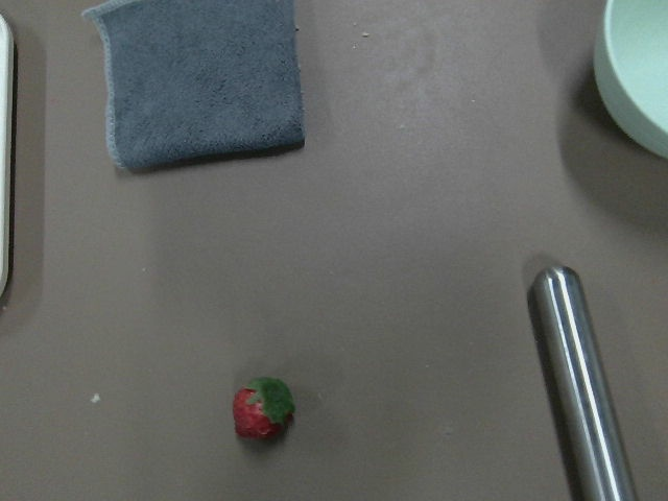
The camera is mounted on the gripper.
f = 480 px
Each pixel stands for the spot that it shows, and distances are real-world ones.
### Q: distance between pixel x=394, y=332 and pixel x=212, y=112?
17.4 centimeters

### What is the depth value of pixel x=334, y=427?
27.2 centimeters

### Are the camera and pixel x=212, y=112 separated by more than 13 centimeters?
yes

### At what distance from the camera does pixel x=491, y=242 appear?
28.3 centimeters

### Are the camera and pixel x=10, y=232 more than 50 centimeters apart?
no

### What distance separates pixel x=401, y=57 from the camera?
30.7 centimeters

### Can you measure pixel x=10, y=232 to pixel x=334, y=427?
23.7 centimeters

